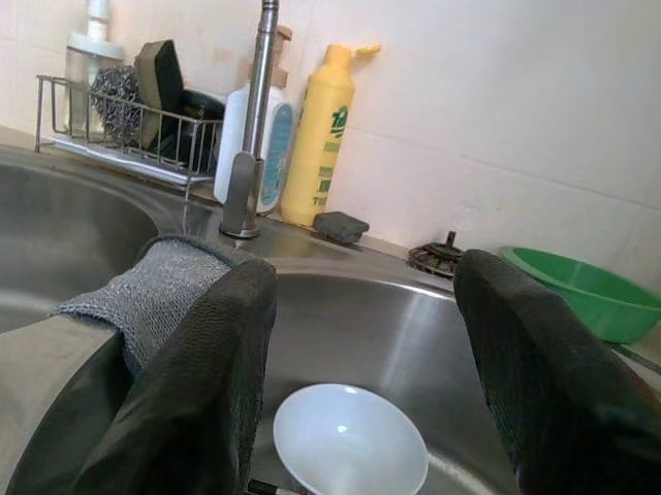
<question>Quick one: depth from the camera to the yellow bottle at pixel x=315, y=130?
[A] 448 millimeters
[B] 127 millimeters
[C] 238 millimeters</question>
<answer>[A]</answer>
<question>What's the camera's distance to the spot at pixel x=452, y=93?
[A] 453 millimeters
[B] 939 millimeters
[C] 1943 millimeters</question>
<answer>[A]</answer>
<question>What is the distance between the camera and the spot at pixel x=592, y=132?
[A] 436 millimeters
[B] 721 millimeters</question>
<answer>[A]</answer>
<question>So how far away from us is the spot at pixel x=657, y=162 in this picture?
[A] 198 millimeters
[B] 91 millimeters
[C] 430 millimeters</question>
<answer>[C]</answer>
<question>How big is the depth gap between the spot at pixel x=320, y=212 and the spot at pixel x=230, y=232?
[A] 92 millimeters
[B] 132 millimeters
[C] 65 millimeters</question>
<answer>[A]</answer>
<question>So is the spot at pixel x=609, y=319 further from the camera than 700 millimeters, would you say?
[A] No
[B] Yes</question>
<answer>[A]</answer>
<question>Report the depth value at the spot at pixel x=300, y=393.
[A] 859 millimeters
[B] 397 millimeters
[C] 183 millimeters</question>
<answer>[B]</answer>
